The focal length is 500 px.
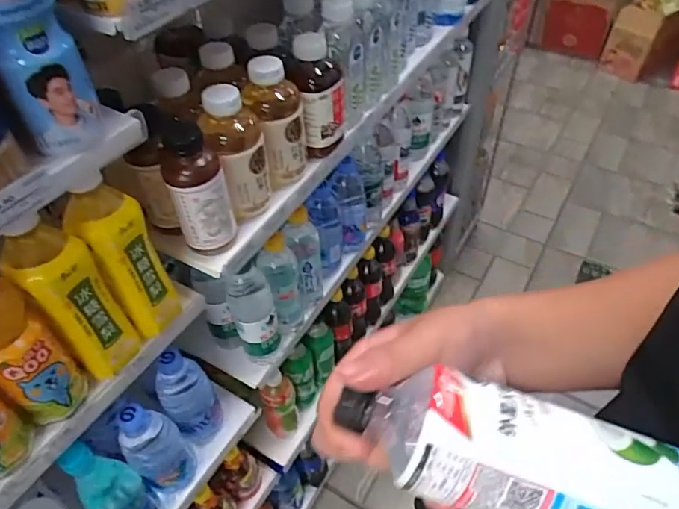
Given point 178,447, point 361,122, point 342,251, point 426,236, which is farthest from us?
point 426,236

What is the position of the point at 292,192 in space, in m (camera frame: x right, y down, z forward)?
(-0.060, -0.079, 0.639)

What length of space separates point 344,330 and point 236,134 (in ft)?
1.89

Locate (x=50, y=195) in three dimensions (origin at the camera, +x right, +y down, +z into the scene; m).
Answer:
(-0.222, -0.046, 0.384)

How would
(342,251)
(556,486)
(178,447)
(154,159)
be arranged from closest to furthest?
(556,486)
(154,159)
(178,447)
(342,251)

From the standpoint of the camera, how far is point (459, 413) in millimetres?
242

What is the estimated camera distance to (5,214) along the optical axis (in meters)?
0.35

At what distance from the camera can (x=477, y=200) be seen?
1.91 m

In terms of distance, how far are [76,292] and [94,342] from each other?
65mm

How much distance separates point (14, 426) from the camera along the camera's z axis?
45.4 cm

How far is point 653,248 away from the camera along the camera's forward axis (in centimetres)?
195.8

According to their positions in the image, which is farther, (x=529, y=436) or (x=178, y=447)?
(x=178, y=447)

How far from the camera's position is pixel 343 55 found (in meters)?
0.68

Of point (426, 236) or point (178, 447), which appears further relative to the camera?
point (426, 236)

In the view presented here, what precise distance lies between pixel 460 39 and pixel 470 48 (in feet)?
0.22

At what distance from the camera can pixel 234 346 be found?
0.82 m

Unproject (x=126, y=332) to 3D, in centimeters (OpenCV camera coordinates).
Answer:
(-22.9, 8.4, 54.0)

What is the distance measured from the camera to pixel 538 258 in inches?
77.51

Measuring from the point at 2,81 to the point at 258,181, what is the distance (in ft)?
0.92

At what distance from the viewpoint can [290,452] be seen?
3.347ft

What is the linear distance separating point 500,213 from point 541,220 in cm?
16.6

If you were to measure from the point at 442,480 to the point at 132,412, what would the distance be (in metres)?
0.47

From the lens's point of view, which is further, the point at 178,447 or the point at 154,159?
the point at 178,447
